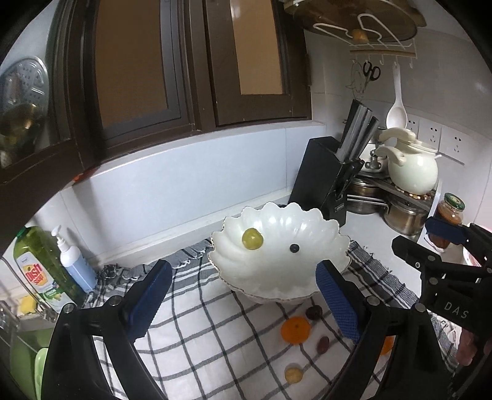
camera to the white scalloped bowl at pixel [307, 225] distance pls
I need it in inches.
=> 17.5
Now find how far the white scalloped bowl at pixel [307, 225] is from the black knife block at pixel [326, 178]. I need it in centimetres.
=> 12.1
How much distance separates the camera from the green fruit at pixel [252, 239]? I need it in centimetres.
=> 41.5
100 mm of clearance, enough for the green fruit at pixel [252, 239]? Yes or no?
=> Yes.
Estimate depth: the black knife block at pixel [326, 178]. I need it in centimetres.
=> 39.7
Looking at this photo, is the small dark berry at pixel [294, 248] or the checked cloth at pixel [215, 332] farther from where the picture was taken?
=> small dark berry
